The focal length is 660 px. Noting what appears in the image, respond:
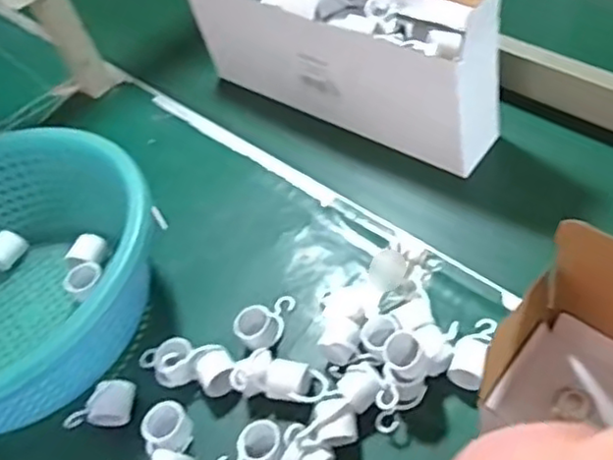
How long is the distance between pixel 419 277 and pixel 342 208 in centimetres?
12.7

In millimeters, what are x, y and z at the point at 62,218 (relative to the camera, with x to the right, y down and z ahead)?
(-242, -16, 729)

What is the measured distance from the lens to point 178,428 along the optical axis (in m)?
0.551

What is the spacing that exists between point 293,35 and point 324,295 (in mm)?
271

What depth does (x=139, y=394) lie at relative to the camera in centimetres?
59.5

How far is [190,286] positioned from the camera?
66.1 centimetres

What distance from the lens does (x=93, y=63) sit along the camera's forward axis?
33.73 inches

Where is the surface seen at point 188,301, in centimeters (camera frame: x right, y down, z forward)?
(-10.5, 6.2, 65.2)

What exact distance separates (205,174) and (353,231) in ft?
0.664

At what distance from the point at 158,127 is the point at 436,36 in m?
0.385

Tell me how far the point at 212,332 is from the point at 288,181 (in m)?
0.192

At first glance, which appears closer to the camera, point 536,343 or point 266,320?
point 536,343

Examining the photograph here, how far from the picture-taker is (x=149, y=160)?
79.3cm

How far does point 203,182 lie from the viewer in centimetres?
75.6

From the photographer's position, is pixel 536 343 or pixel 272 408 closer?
pixel 536 343

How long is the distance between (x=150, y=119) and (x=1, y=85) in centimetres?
33.9

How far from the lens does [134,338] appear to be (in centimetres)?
63.3

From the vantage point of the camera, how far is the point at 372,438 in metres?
0.528

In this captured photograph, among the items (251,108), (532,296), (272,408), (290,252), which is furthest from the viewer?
(251,108)

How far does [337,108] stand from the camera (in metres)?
0.720

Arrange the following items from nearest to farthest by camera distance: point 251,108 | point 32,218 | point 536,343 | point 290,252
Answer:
1. point 536,343
2. point 290,252
3. point 32,218
4. point 251,108

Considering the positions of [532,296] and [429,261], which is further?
[429,261]

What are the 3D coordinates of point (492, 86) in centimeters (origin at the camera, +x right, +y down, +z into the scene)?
(18.8, -14.4, 63.7)
